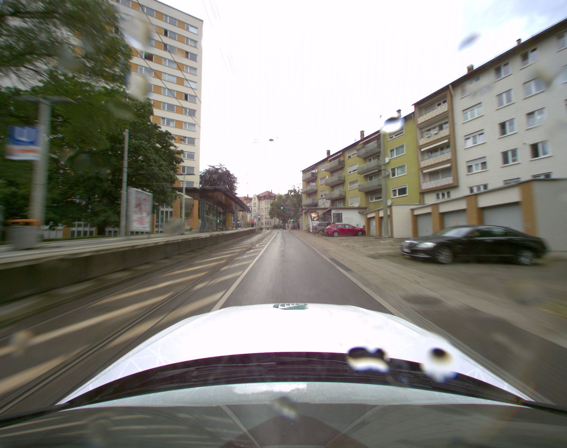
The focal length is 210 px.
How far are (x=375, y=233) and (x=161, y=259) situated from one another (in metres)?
19.5

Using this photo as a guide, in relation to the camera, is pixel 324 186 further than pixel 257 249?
Yes

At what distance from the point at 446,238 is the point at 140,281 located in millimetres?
9972

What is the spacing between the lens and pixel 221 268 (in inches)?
273

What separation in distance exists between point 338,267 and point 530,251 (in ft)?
23.7

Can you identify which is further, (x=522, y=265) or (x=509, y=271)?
(x=522, y=265)

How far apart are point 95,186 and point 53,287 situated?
20294 millimetres

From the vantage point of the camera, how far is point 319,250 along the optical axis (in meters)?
12.1

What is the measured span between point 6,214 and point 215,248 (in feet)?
68.2

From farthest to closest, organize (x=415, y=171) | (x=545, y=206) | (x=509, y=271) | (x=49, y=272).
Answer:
(x=415, y=171)
(x=545, y=206)
(x=509, y=271)
(x=49, y=272)

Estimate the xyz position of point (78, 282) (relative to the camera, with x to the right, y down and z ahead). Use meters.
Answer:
(-4.95, 1.38, 5.02)

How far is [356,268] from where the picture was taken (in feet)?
22.8

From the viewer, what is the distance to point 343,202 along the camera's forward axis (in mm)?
38014

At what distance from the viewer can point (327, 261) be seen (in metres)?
8.37

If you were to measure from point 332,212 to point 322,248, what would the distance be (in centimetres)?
2130

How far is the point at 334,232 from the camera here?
23552mm

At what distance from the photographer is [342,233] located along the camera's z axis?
2360 cm

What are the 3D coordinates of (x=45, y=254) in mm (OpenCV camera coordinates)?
(-4534, 587, 3968)

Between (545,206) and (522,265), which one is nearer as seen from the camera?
(522,265)

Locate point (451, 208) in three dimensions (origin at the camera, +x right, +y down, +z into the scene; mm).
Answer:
(11830, -1047, 15301)

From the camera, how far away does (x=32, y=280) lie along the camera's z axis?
4.37m

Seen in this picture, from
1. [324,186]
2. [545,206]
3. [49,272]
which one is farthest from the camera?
[324,186]

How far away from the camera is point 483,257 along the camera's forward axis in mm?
7967
